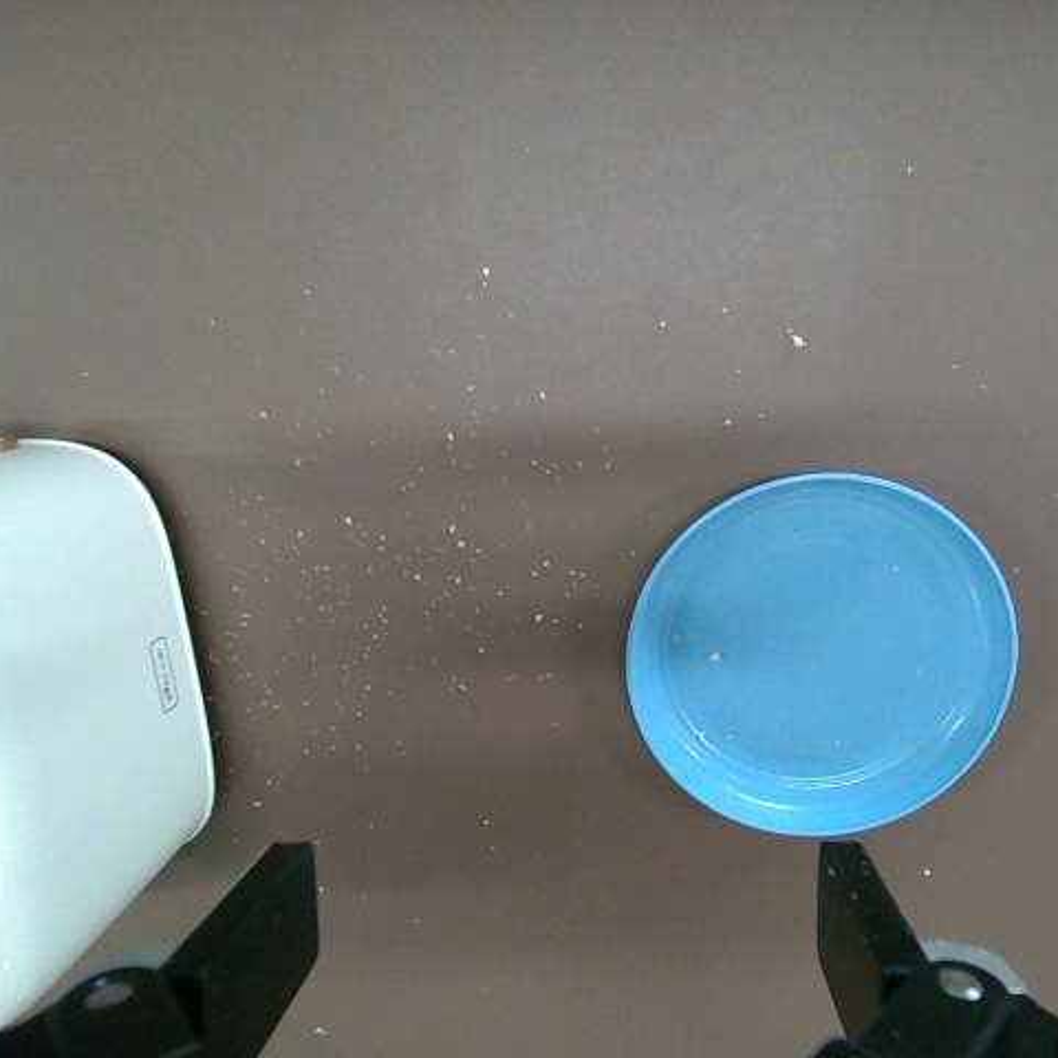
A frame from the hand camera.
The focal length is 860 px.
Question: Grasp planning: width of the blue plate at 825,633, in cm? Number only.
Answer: 19.9

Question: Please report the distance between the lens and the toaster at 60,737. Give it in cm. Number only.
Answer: 34.3

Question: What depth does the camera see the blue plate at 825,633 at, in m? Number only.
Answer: 0.450

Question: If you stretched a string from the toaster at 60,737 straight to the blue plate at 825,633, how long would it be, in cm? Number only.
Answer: 35.2

